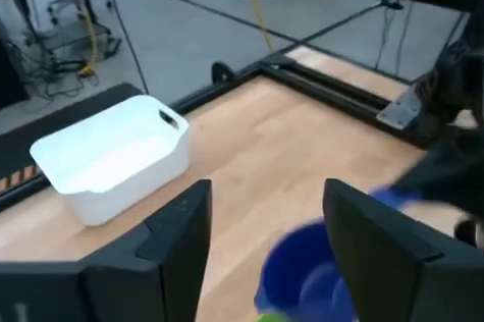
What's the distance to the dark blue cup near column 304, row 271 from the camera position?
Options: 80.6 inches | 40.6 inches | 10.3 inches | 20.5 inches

10.3 inches

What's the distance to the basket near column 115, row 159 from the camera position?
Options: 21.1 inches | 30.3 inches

21.1 inches

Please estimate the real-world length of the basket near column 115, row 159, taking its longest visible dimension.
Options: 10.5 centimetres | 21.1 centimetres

21.1 centimetres

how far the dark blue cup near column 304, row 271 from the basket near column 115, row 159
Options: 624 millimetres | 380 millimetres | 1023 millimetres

380 millimetres

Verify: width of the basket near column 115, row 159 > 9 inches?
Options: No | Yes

No

